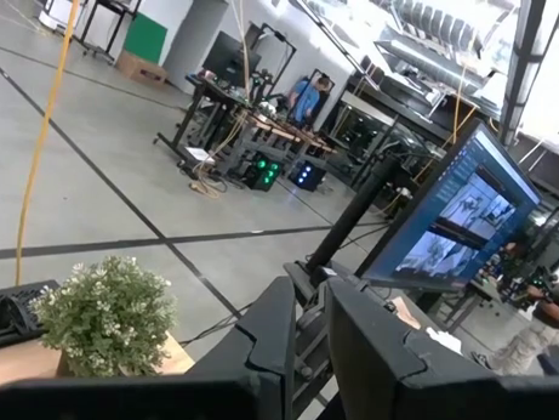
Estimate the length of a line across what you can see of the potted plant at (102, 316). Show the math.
Actual size ≈ 17.3 cm
Edges: (38, 316), (172, 316)
Size in the image = 172 − 38 = 134 px
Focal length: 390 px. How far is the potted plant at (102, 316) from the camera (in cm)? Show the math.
Distance = focal length × actual size / size in the image = 390 × 17.3 / 134 = 50.4 cm
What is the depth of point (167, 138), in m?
4.871
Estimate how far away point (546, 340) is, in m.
3.282
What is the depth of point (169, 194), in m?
3.557
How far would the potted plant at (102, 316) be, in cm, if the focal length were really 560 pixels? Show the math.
Distance = focal length × actual size / size in the image = 560 × 17.3 / 134 = 72.3 cm
